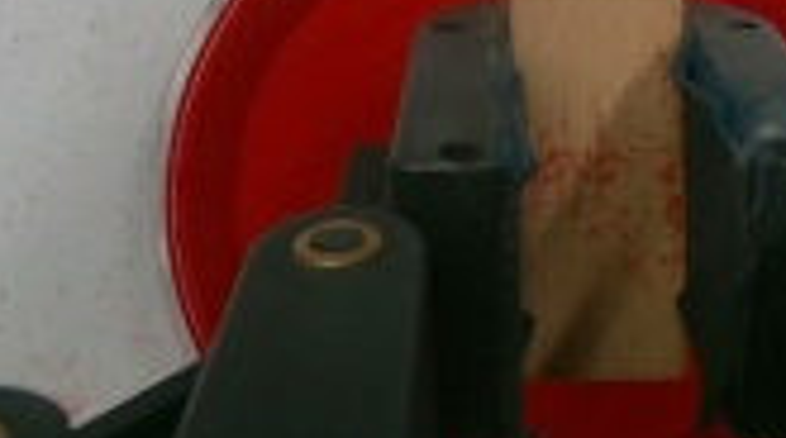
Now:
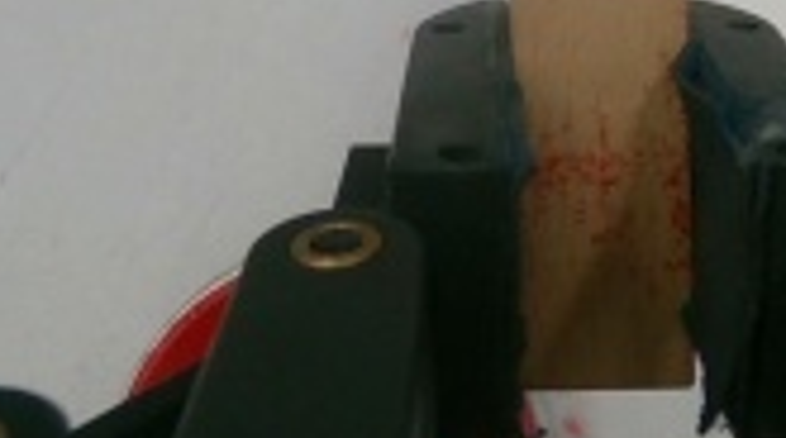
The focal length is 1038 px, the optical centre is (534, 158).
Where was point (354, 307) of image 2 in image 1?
on the gripper
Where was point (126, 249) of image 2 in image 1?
out of view
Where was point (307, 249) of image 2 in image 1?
on the gripper
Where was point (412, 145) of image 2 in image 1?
on the gripper
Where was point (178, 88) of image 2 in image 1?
out of view
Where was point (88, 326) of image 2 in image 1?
out of view
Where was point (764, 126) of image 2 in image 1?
on the gripper
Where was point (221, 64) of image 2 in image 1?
out of view
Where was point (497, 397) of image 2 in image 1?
on the gripper
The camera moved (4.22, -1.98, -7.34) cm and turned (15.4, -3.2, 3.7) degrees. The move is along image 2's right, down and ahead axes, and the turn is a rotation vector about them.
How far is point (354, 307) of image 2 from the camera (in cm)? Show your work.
Same point in image 1: it moves with the camera, so can't triangulate
Estimated depth ~ 7.1 cm
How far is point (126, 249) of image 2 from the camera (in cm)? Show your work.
Same point in image 1: out of view, so can't triangulate
Estimated depth ~ 20.9 cm
